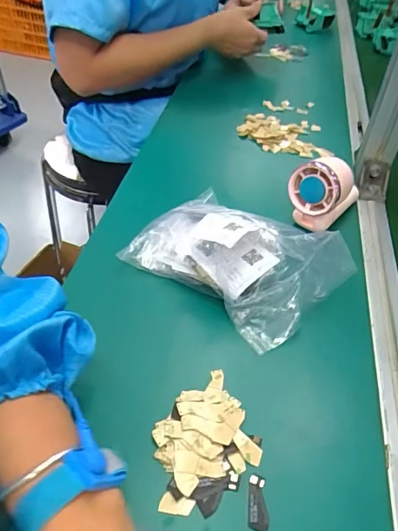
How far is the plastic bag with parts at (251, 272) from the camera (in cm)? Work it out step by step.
Edge pixels: (144, 226), (297, 331)
Real size ≈ 18.5 cm
Size in the image = sqrt((297 - 144)^2 + (331 - 226)^2) = 186 px
Focal length ≈ 450 px
Depth = focal length * real size / size in the image = 450 * 18.5 / 186 = 44.8 cm
